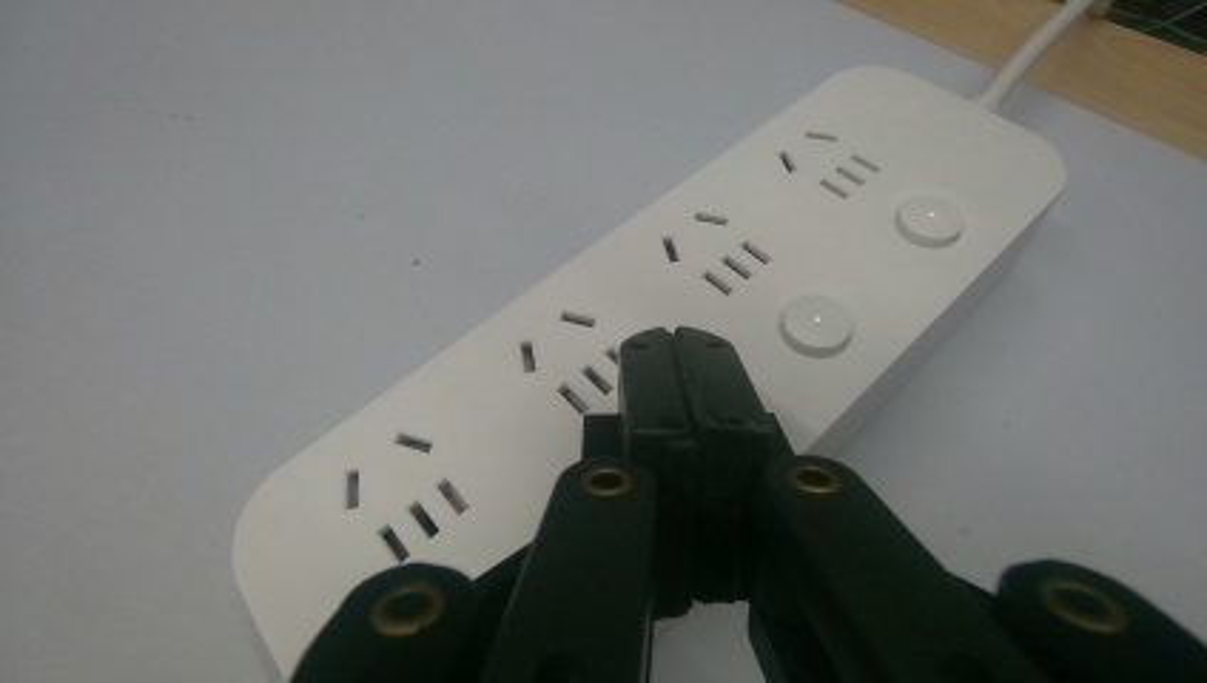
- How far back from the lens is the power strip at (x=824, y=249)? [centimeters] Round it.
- Around 14 cm.
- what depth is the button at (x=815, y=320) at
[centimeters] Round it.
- About 13 cm.
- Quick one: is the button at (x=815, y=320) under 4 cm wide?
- Yep.
